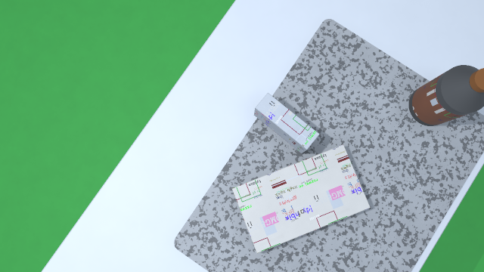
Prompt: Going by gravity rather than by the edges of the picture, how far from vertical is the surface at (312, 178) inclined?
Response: 90°.

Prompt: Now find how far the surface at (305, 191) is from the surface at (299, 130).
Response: 10 cm.

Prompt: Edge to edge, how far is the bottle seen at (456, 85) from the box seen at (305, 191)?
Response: 13 cm.

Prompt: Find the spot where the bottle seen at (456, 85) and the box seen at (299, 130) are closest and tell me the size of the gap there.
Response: 17 cm.

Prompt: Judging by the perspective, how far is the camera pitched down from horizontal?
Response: 82°.

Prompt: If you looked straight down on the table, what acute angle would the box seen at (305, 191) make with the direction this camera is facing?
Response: 67°.

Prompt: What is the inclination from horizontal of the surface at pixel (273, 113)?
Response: 0°.

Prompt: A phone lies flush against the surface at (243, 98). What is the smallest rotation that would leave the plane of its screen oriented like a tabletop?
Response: 0°.

